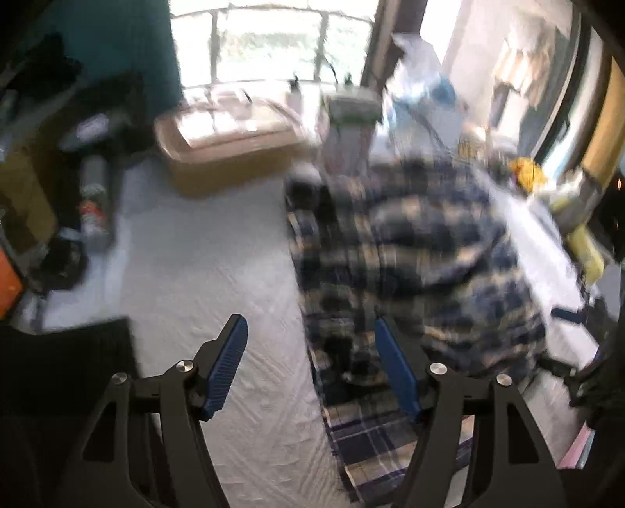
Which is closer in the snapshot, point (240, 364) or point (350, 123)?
point (240, 364)

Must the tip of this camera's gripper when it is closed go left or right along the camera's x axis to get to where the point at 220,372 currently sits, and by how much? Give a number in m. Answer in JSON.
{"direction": "left", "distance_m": 0.033}

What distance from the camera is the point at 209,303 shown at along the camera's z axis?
6.58 inches

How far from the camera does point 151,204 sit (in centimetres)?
21.7

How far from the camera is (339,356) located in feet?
0.486

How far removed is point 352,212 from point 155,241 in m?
0.182

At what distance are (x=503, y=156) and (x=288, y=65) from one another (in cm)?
166.4

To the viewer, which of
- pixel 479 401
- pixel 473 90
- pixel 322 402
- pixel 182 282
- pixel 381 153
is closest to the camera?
pixel 479 401

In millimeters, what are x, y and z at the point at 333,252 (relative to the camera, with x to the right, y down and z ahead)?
(17, -5, 185)

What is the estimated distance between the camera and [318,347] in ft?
0.503

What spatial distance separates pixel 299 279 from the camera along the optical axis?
0.186 meters

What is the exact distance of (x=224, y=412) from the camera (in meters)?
0.123

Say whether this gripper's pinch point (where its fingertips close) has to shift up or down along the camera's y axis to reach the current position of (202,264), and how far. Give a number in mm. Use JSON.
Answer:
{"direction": "up", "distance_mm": 29}

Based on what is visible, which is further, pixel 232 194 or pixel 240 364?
pixel 232 194

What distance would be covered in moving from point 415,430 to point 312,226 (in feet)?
0.589

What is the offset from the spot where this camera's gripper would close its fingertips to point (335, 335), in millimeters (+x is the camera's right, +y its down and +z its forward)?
(17, 17, 24)

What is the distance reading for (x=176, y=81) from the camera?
8.17 inches

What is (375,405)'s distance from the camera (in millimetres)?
130

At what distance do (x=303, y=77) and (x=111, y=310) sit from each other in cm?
196.0

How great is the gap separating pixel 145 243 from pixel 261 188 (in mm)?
137

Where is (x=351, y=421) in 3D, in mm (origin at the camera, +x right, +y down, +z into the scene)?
(25, 102, 124)

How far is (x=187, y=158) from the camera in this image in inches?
7.09

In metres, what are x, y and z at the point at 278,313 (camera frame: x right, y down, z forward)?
(-0.024, 0.041, 0.171)

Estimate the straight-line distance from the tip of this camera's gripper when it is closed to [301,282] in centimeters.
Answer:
5.5

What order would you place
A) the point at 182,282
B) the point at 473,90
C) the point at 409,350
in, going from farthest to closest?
the point at 473,90
the point at 182,282
the point at 409,350

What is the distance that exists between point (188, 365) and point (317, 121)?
274 millimetres
